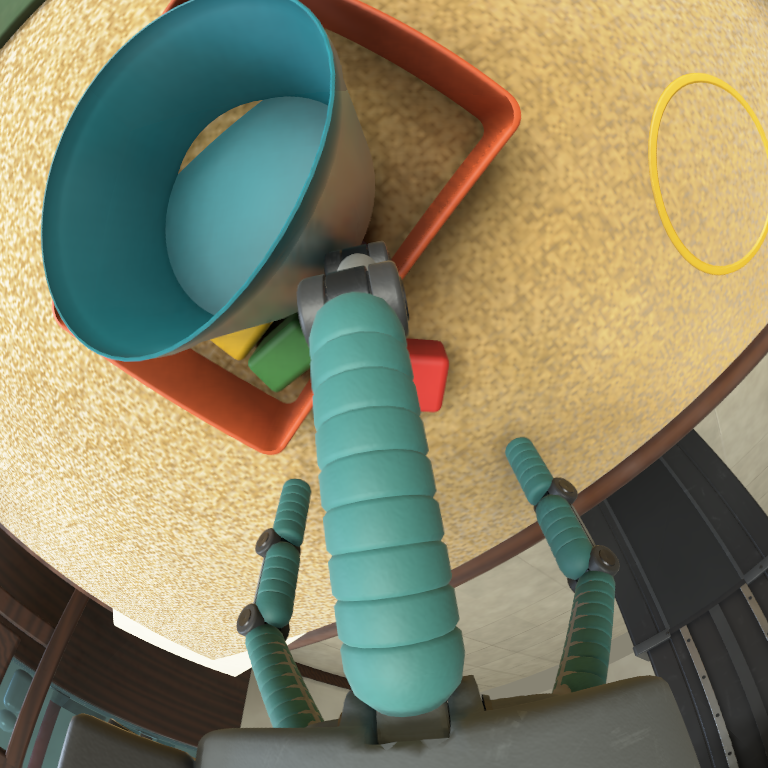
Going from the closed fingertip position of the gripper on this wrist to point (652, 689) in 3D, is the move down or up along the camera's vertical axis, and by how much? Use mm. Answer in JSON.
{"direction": "down", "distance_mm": 29}

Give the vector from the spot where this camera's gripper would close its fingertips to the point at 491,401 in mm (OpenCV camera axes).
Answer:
(54, -6, 26)

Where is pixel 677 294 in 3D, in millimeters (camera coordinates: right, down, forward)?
(170, -52, 166)

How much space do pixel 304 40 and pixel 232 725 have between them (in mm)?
1940

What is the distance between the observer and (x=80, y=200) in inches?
3.95

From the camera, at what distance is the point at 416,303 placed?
17.5cm

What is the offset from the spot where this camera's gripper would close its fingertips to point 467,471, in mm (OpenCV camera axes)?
(47, 39, 51)

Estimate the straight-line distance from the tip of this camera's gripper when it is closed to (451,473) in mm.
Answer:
75

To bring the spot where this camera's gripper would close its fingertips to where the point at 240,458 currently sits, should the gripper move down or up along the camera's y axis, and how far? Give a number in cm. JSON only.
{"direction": "down", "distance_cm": 3.2}

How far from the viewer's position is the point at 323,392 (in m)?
0.05

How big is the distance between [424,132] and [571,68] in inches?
3.22

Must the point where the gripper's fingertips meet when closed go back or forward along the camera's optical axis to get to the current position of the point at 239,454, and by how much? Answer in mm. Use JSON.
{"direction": "forward", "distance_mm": 46}

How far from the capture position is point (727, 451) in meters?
1.30

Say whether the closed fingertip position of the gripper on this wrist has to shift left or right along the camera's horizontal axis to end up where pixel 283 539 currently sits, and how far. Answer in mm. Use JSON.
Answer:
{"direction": "left", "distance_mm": 53}

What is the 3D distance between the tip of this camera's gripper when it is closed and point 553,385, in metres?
0.09

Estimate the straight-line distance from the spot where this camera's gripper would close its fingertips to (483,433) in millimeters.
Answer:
65

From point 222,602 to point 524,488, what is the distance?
1.129 ft

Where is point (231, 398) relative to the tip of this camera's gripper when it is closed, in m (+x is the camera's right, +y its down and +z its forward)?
(-0.083, -0.008, 0.003)

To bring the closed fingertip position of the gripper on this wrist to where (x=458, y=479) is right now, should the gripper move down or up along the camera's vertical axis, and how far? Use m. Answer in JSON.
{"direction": "down", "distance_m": 0.045}

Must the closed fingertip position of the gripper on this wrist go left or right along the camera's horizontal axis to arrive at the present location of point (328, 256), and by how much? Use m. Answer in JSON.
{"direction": "left", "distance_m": 0.021}
